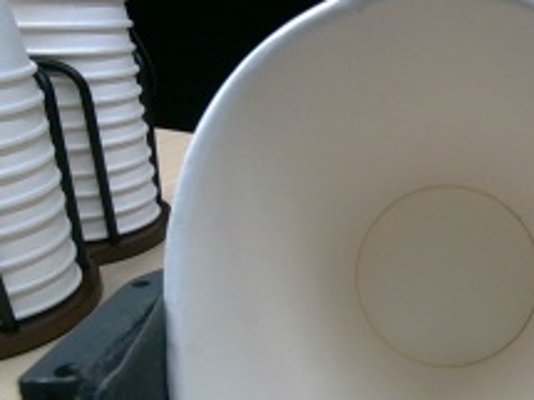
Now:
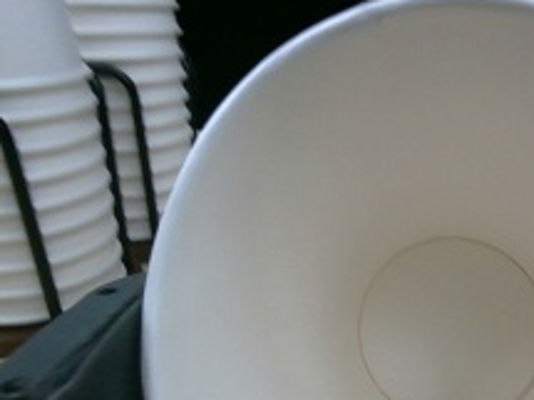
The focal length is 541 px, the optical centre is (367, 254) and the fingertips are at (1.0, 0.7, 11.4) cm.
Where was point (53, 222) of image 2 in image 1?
[1, 224]
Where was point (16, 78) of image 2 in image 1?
out of view
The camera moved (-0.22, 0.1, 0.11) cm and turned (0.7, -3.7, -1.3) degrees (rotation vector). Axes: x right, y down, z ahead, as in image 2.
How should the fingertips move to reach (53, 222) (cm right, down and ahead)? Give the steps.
Match in image 1: (1, 224)
Lens distortion: small
With the camera's turn undone = (1, 224) rotated by (-0.7, 3.7, 1.3) degrees = (51, 224)
Parallax in x = 51 − 53 = -2 px, too small to triangulate
Depth ≈ 26.5 cm
Right of the camera = (x − centre x) × depth ÷ focal length = (53 − 367) × 26.5 ÷ 541 = -15.4 cm
Down from the camera = (y − centre y) × depth ÷ focal length = (222 − 254) × 26.5 ÷ 541 = -1.6 cm
From the fingertips = (right, down, depth) − fingertips = (-15.4, -1.6, 26.5) − (1.0, 0.7, 11.4) = (-16.4, -2.3, 15.1) cm
Is that point where the fingertips would close? no
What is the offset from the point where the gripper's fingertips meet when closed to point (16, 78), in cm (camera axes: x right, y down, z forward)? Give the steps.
Match in image 1: out of view, so can't triangulate
Depth ≈ 23.8 cm
Right of the camera ≈ -15.6 cm
Down from the camera ≈ -7.8 cm
From the fingertips = (right, down, depth) − fingertips = (-15.6, -7.8, 23.8) − (1.0, 0.7, 11.4) = (-16.6, -8.5, 12.4) cm
Is that point where the fingertips would close? no
